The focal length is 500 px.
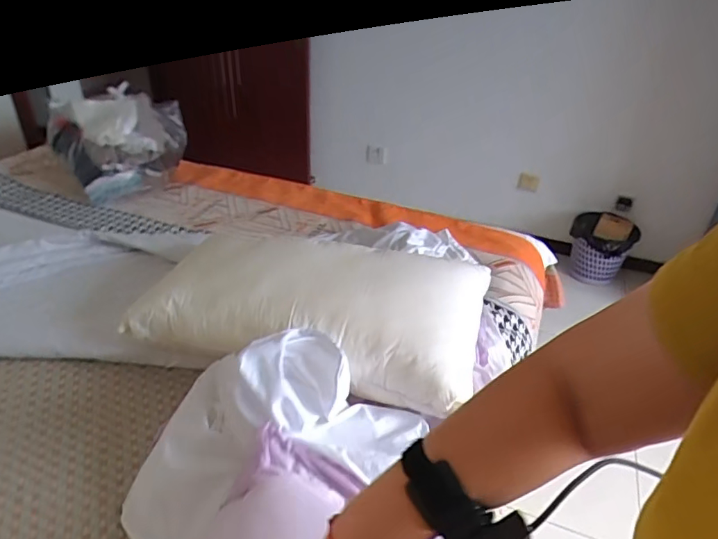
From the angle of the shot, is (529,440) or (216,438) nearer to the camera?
(529,440)

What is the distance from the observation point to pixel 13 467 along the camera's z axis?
0.803 metres

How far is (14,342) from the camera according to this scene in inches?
37.72

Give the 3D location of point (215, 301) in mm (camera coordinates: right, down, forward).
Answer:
(-261, 58, 915)

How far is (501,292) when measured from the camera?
1.154 metres

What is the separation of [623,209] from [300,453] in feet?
6.434

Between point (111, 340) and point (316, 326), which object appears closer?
point (316, 326)

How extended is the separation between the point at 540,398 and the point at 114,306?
3.045ft

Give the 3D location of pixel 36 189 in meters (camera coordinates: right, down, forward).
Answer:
(-0.922, -0.229, 1.435)

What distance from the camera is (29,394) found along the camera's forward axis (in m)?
0.904

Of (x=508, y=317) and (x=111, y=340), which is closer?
(x=111, y=340)

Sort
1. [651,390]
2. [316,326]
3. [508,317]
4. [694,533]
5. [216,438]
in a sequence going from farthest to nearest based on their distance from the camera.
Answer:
[508,317]
[316,326]
[216,438]
[651,390]
[694,533]

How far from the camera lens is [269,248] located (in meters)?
1.034

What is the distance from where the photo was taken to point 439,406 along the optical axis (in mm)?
792

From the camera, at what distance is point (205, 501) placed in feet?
2.409

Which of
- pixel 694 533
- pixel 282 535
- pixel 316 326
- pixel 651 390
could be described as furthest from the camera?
pixel 316 326

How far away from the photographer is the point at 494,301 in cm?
111.5

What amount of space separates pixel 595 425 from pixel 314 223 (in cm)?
109.1

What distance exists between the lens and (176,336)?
90.0 cm

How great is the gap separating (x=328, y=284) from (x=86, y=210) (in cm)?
88.5

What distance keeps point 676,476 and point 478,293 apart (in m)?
0.791

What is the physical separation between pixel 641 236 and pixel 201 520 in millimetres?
2092

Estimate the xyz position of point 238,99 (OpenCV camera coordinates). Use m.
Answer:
(-0.428, -0.603, 1.781)
